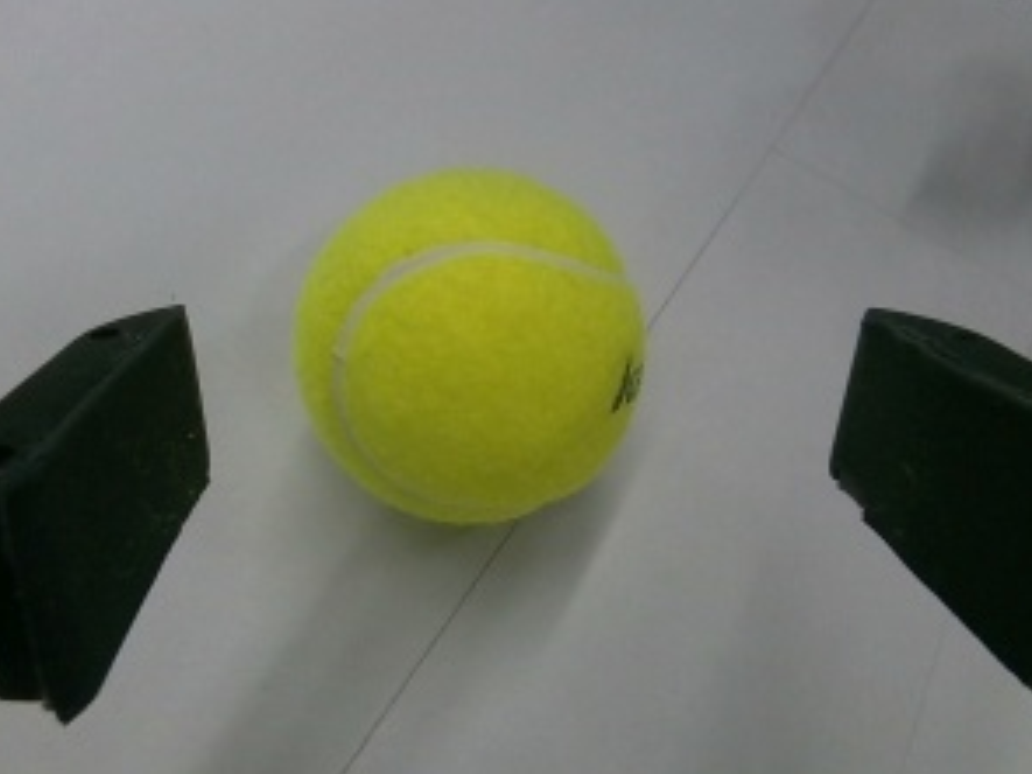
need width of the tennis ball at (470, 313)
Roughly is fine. About 6 cm
